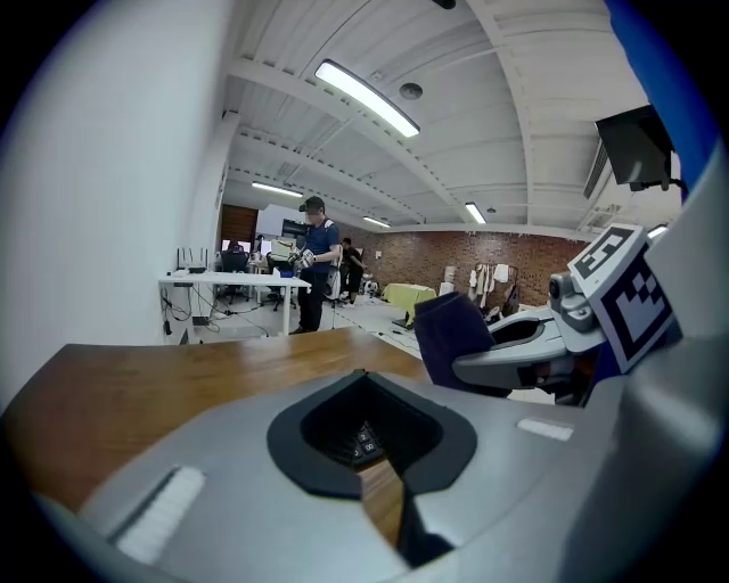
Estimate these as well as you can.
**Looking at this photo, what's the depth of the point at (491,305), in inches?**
147.6 in.

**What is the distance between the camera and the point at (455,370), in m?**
I'd say 0.140 m.

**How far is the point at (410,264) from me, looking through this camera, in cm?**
Somewhere near 566.0 cm.

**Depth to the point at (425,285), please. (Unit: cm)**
The depth is 530.3 cm.

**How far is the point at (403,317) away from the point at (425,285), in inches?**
About 83.9 in, straight-line.

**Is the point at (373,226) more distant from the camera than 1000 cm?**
No.

